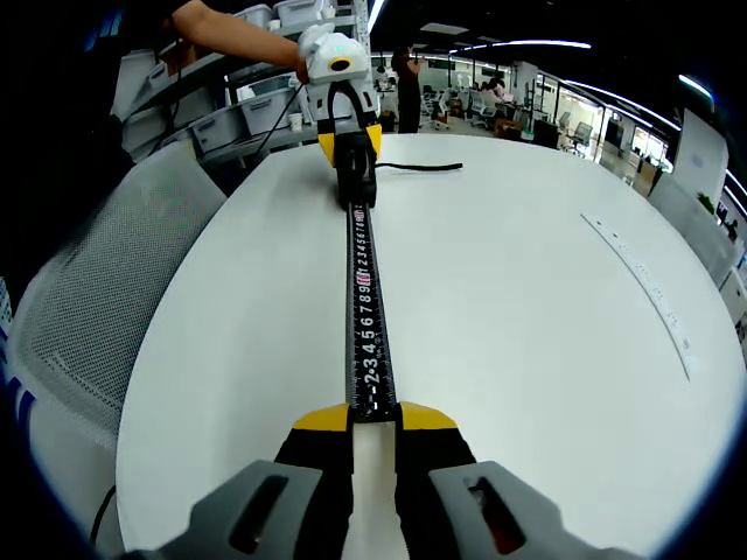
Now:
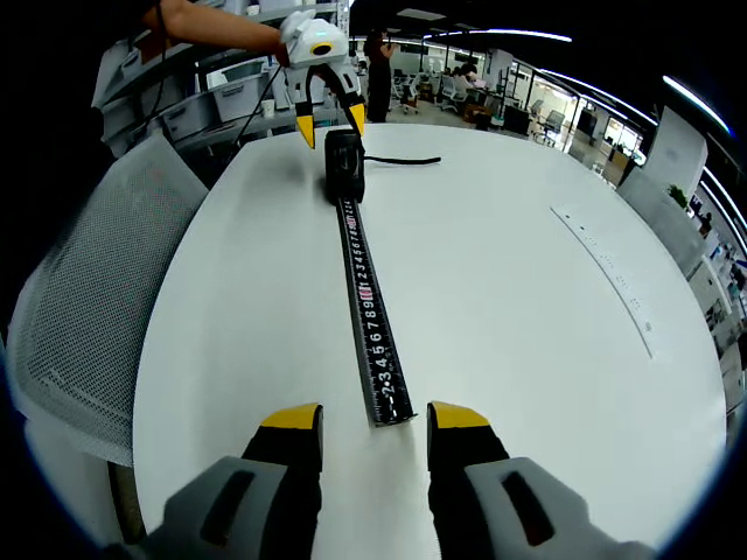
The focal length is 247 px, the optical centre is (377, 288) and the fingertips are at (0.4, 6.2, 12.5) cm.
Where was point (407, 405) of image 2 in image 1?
[391, 397]
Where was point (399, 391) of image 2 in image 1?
[384, 380]
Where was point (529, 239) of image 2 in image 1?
[556, 246]
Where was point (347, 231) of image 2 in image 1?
[352, 226]
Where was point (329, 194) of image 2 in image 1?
[340, 199]
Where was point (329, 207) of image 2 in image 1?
[340, 212]
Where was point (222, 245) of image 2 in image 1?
[233, 250]
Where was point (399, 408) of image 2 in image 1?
[381, 400]
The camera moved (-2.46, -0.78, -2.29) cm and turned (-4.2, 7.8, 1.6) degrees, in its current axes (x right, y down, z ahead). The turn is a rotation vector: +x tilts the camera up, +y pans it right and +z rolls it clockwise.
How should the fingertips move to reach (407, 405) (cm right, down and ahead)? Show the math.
Match in image 1: (391, 397)
Lens distortion: small
Corrected for the turn = (391, 397) rotated by (4.2, -7.8, -1.6) degrees = (360, 376)
Disparity in x = 360 - 407 = -47 px
Pixels from centre = 360 - 377 = -17 px
Depth = (focal length × move right - pixels from centre × move ahead) / disparity = (247 × (-2.46) - (-17) × (-2.29)) / (-47) = (-607.62 - 38.93) / (-47) = -646.55 / (-47) = 13.8 cm
Right of the camera ≈ 1.8 cm
Down from the camera ≈ 7.2 cm
Offset = (right, down, depth) - fingertips = (1.8, 7.2, 13.8) - (0.4, 6.2, 12.5) = (1.4, 1.0, 1.3) cm
Between the fingers? maybe
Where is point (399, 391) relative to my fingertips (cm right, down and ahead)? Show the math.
Match in image 1: (384, 380)
Lens distortion: small
Corrected for the turn = (384, 380) rotated by (4.2, -7.8, -1.6) degrees = (353, 360)
Disparity in x = 353 - 399 = -46 px
Pixels from centre = 353 - 377 = -24 px
Depth = (focal length × move right - pixels from centre × move ahead) / disparity = (247 × (-2.46) - (-24) × (-2.29)) / (-46) = (-607.62 - 54.96) / (-46) = -662.58 / (-46) = 14.4 cm
Right of the camera ≈ 1.4 cm
Down from the camera ≈ 6.4 cm
Offset = (right, down, depth) - fingertips = (1.4, 6.4, 14.4) - (0.4, 6.2, 12.5) = (1.0, 0.2, 1.9) cm
Between the fingers? no
